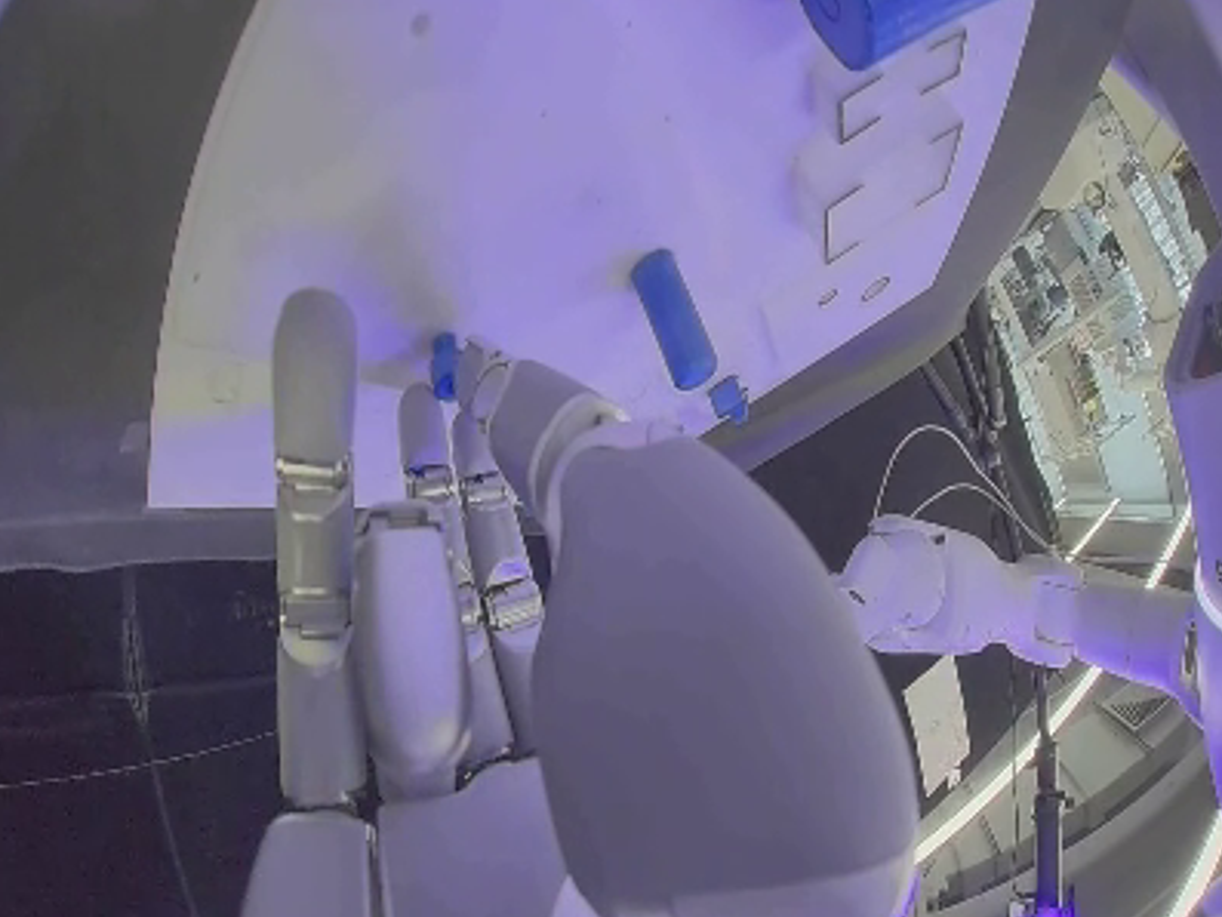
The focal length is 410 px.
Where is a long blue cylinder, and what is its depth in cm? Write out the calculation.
Position in the image: (660, 284)
Endpoints: (647, 258), (701, 382)
Span in the image = sqrt((701 - 647)**2 + (382 - 258)**2) = 135 px
Physical span ~ 4.2 cm
Depth = focal length * physical span / span in the image = 410 * 4.2 / 135 = 12.8 cm
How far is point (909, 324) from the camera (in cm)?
36.1
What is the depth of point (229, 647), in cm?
53.9
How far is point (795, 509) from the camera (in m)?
0.752
